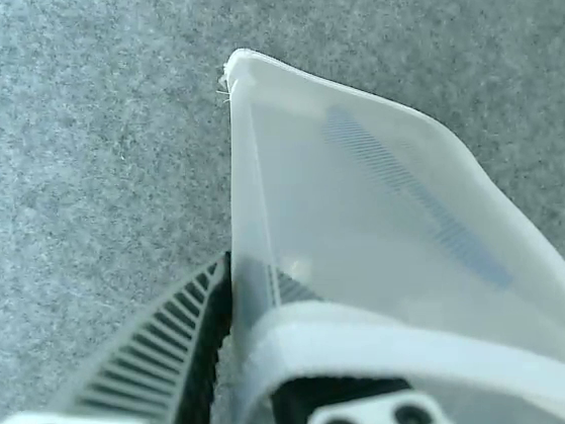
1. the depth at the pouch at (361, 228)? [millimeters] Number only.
254
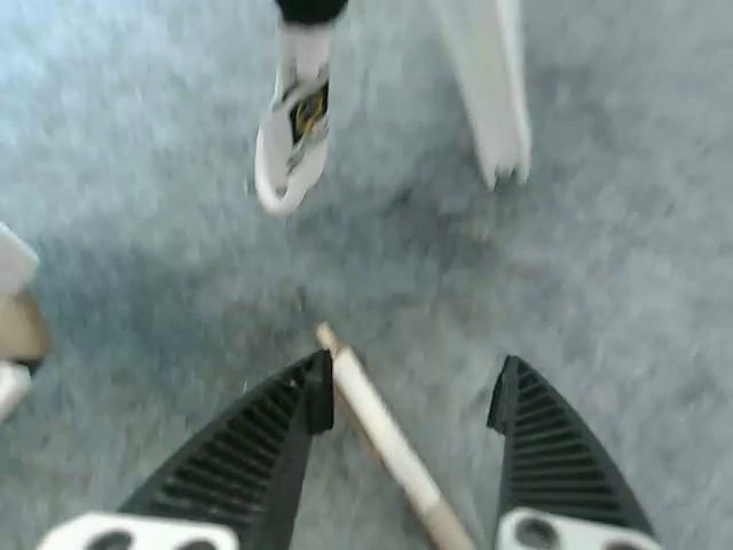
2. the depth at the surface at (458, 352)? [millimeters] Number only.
213
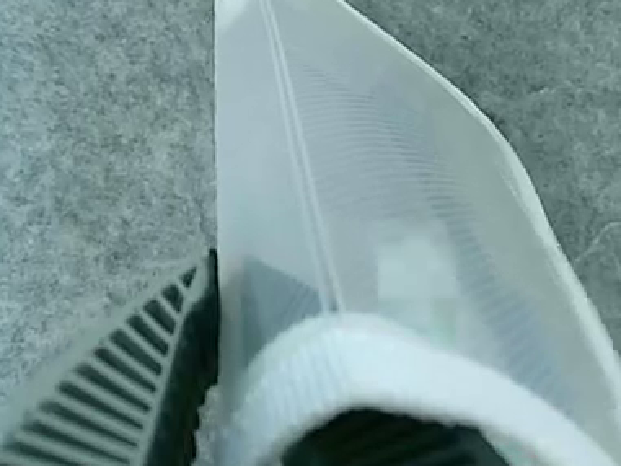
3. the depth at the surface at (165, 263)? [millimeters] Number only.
263
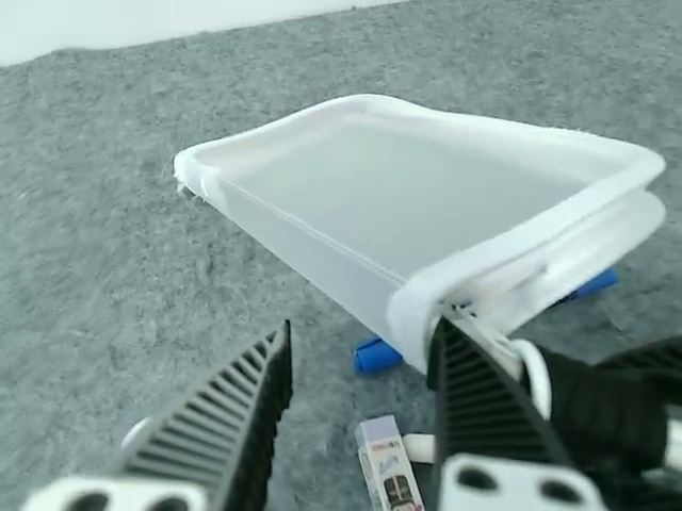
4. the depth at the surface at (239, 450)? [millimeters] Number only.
83
